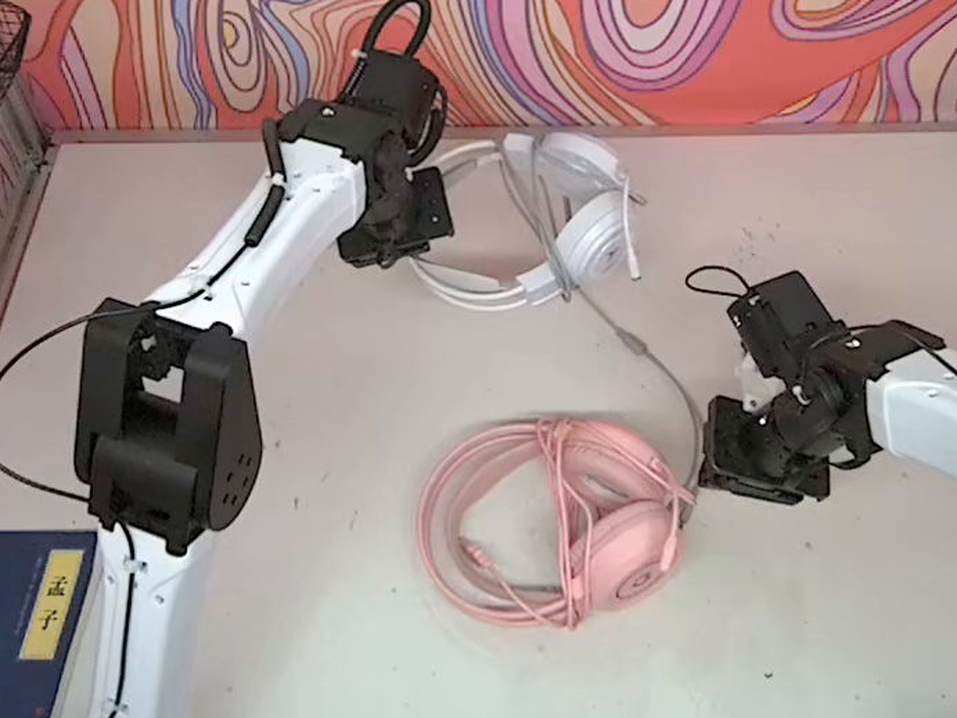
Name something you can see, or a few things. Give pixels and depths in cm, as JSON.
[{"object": "pink cat-ear headphones", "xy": [622, 512], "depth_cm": 82.8}]
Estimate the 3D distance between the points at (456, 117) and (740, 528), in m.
0.606
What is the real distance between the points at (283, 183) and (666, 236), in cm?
61.3
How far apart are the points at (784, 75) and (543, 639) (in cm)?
72.7
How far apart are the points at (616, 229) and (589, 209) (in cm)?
3.0
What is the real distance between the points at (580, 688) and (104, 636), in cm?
40.0
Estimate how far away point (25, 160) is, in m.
1.264
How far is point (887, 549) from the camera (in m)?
0.903
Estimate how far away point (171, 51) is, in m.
1.191
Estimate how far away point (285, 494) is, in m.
0.950
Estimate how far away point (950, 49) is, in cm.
121.6
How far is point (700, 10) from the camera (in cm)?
117.1
